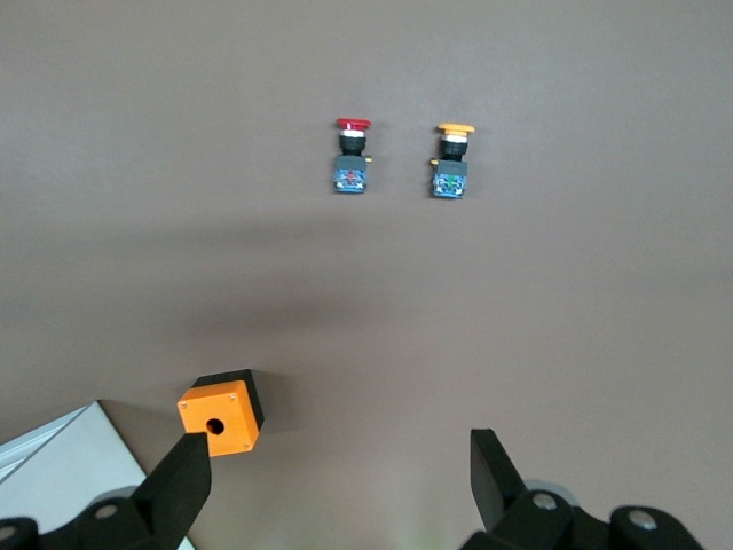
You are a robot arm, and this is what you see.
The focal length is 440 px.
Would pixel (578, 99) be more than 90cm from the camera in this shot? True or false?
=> False.
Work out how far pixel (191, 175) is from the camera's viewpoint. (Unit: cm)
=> Around 50.5cm.
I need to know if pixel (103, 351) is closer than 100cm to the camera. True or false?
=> True.
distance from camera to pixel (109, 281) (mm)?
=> Around 537mm.
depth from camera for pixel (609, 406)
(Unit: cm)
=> Around 57.3cm.
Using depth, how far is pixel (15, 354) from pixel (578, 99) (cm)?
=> Around 74.7cm.
